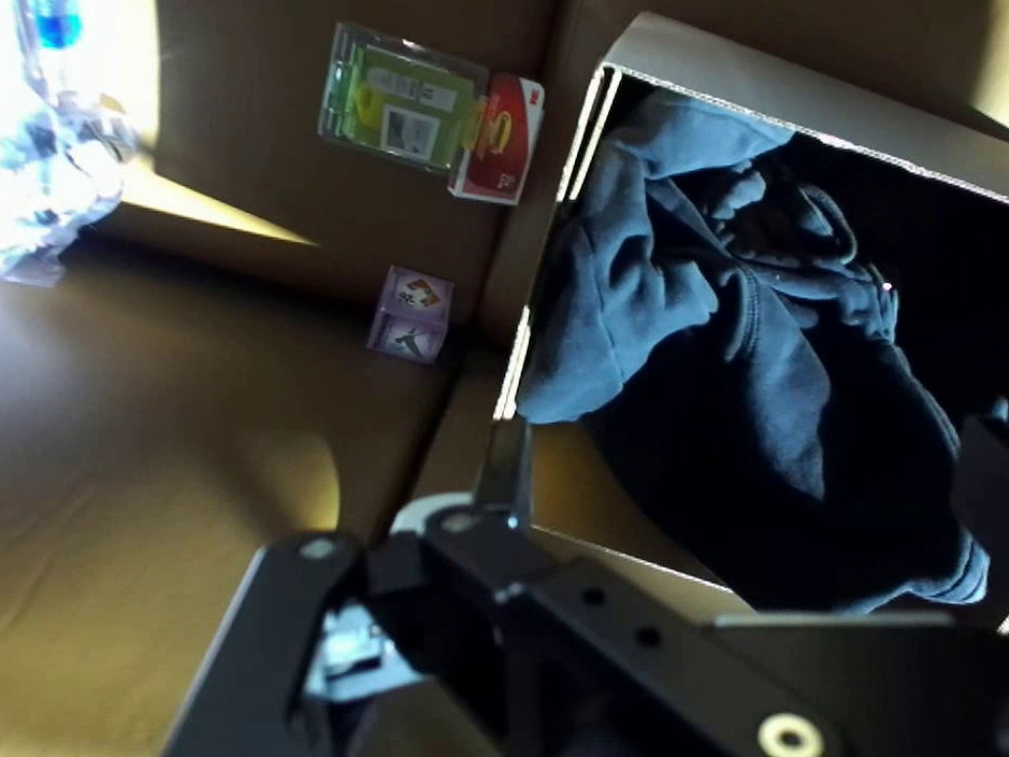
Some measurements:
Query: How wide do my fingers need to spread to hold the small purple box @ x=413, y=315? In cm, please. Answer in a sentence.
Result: Side to side, the width of the small purple box @ x=413, y=315 is about 6.6 cm.
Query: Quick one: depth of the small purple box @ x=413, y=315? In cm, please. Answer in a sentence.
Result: The distance from the camera to the small purple box @ x=413, y=315 is 73.3 cm.
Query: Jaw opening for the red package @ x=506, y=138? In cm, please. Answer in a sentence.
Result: The estimated width of the red package @ x=506, y=138 is 5.1 cm.
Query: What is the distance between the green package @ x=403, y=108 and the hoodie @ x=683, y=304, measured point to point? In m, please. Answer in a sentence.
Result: The distance from the green package @ x=403, y=108 to the hoodie @ x=683, y=304 is 0.349 m.
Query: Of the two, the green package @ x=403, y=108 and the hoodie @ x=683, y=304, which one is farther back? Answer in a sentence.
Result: From the camera's viewpoint, the farther of the green package @ x=403, y=108 and the hoodie @ x=683, y=304 is the green package.
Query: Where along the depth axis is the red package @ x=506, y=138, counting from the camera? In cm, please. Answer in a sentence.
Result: Looking through the camera, the red package @ x=506, y=138 is about 69.8 cm away.
